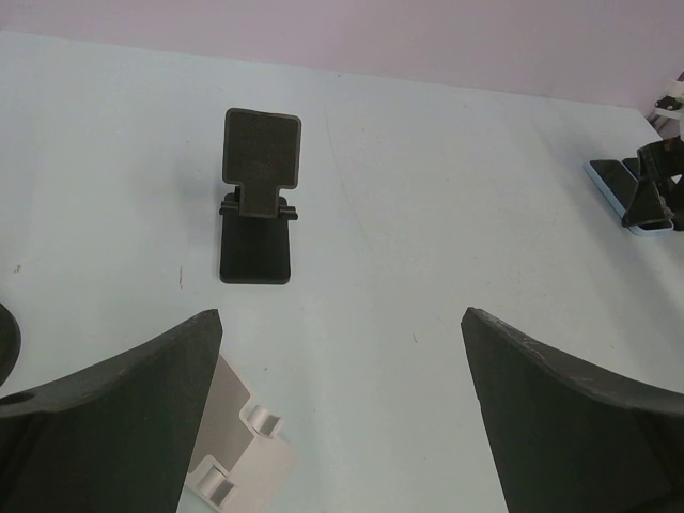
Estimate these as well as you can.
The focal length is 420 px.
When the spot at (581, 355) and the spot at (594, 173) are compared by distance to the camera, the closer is the spot at (581, 355).
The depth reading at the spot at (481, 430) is 0.385 m.
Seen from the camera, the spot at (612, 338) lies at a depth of 0.481 m.
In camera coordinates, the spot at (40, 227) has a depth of 0.399 m.
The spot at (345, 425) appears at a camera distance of 0.360 m.
